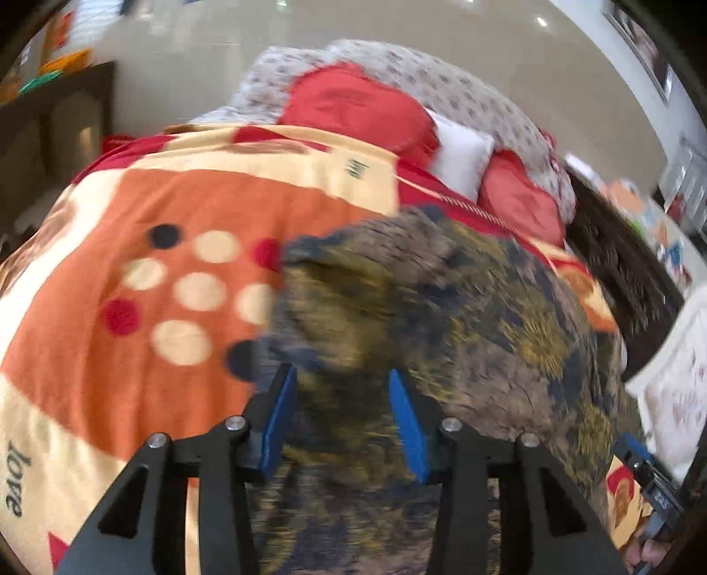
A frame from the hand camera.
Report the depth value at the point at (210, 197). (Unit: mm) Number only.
215
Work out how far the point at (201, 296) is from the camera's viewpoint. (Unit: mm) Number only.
176
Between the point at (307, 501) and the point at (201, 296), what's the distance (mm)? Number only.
152
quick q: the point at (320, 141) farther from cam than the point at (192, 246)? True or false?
true
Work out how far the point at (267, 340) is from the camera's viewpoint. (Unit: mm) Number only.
145
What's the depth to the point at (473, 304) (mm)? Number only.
225
